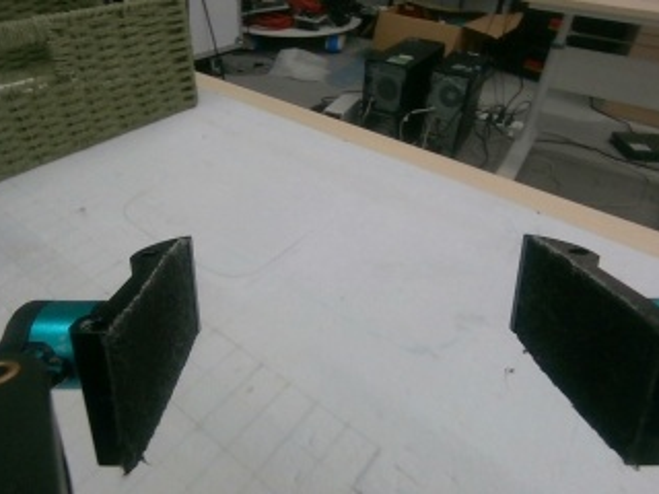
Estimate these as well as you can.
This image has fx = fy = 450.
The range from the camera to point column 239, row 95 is 613 mm.
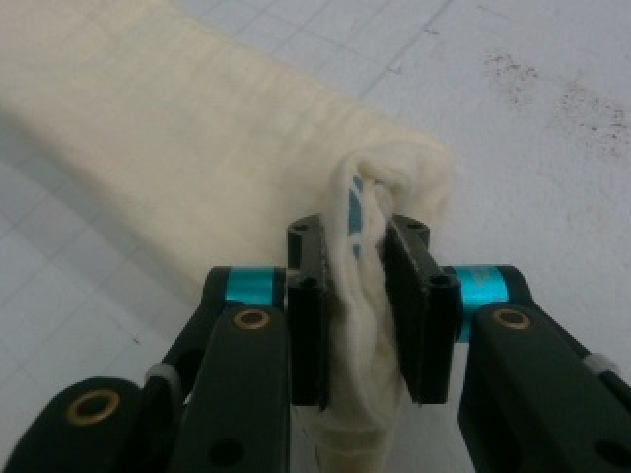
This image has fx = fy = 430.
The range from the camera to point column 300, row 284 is 71 mm.
